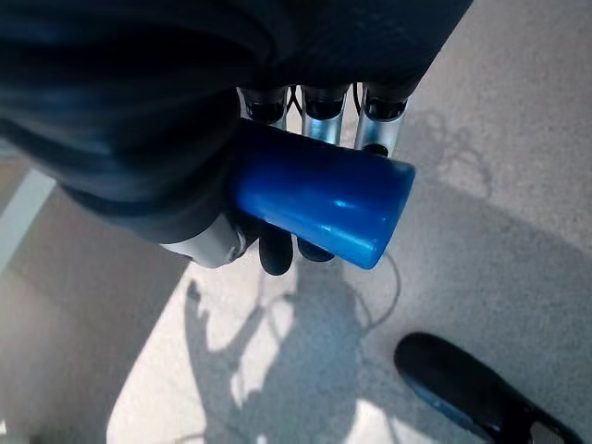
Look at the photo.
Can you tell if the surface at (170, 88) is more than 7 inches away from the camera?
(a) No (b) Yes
a

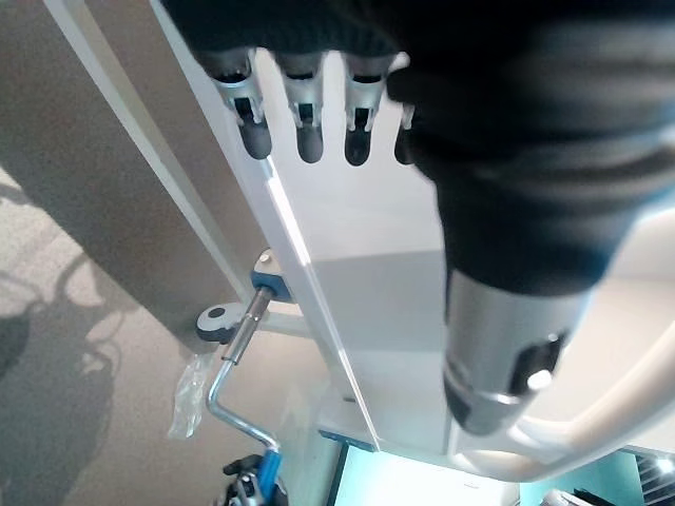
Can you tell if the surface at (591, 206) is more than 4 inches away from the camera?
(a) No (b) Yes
a

